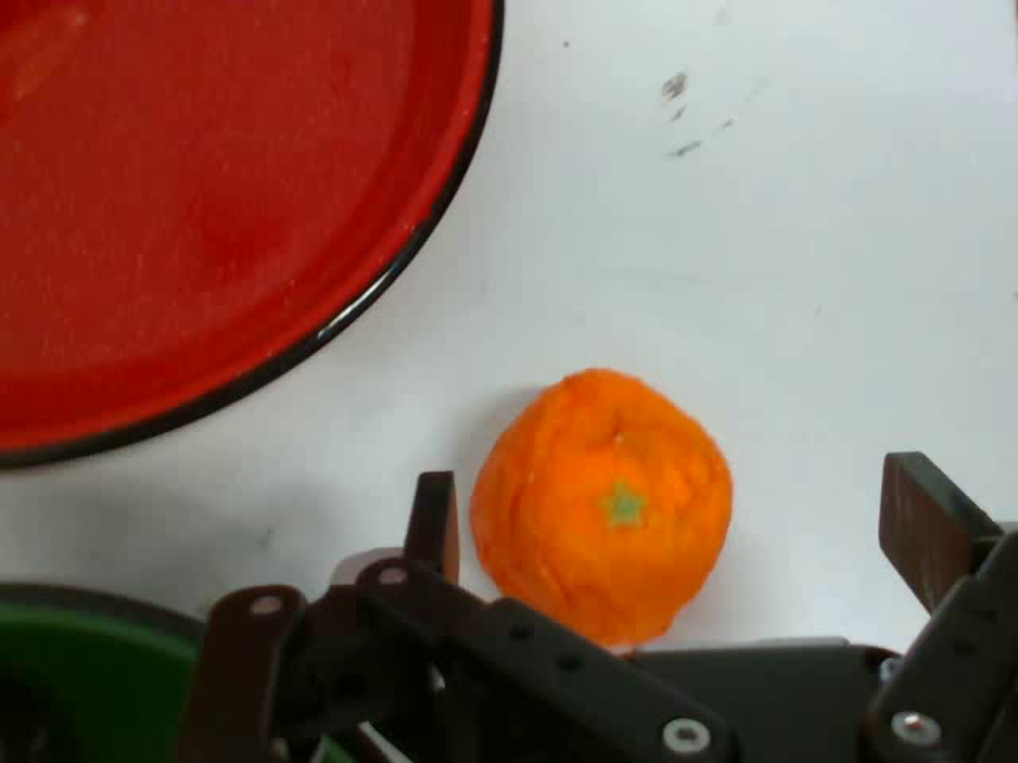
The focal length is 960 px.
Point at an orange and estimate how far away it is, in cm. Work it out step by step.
Position in the image: (603, 501)
Endpoints: (493, 447), (716, 562)
Span in the image = sqrt((716 - 493)**2 + (562 - 447)**2) = 251 px
True span ~ 5.5 cm
Depth = focal length * true span / span in the image = 960 * 5.5 / 251 = 21.0 cm
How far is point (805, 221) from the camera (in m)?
0.27
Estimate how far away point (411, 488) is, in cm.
24.5
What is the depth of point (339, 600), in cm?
13.8
